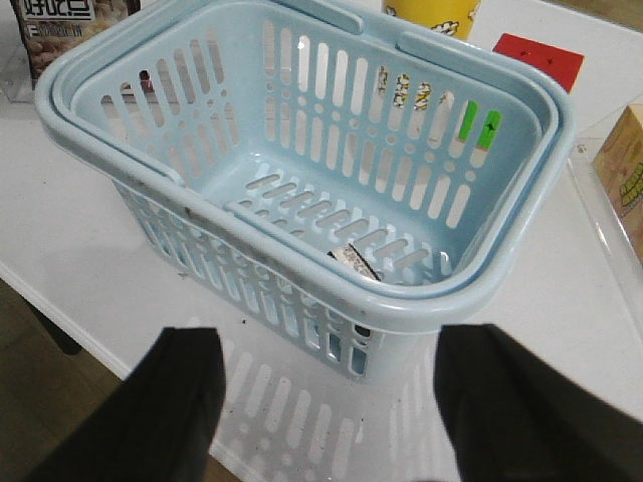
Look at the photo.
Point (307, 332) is 46 mm above the table.
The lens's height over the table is 388 mm.
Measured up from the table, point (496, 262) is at 187 mm.
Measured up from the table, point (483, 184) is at 97 mm.
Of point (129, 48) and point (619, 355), point (129, 48) is higher.
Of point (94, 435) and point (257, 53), point (257, 53) is lower.
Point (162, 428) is 305 mm above the table.
